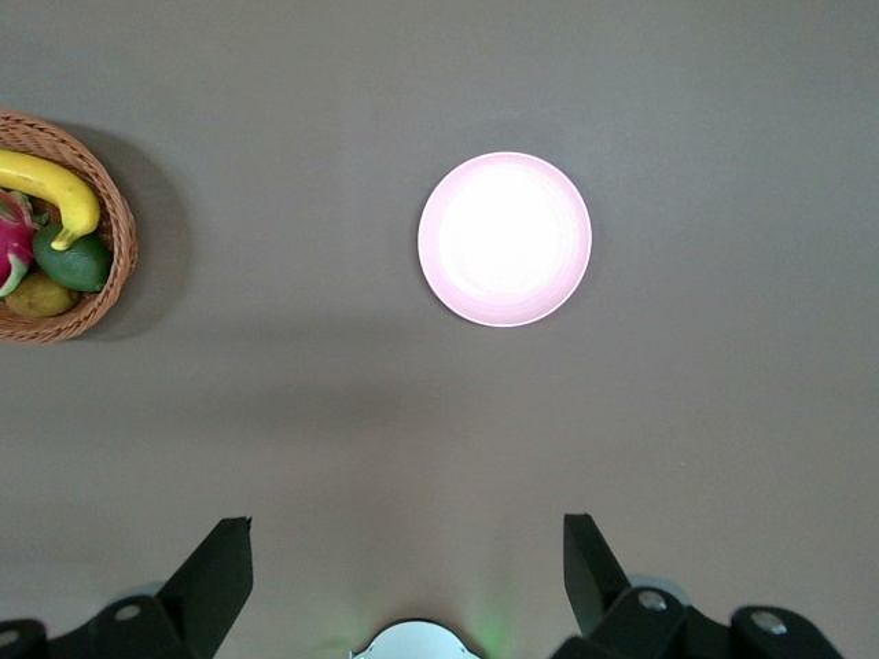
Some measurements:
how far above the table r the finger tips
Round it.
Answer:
0.49 m
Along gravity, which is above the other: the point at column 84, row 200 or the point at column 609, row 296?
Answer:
the point at column 84, row 200
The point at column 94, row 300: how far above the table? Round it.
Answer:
0.07 m
